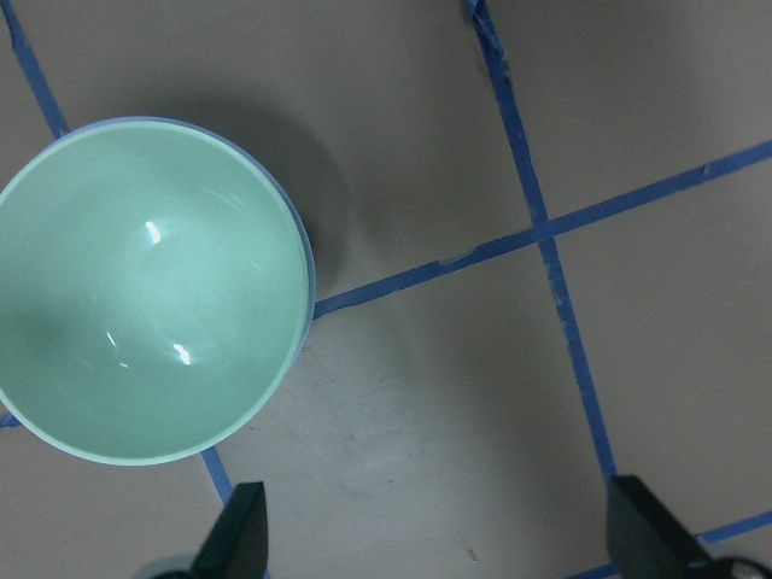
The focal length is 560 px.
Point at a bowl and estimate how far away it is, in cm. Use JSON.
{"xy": [157, 262], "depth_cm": 31.9}
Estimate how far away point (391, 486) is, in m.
0.366
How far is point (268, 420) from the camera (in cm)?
35.3
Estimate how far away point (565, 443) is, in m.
0.364
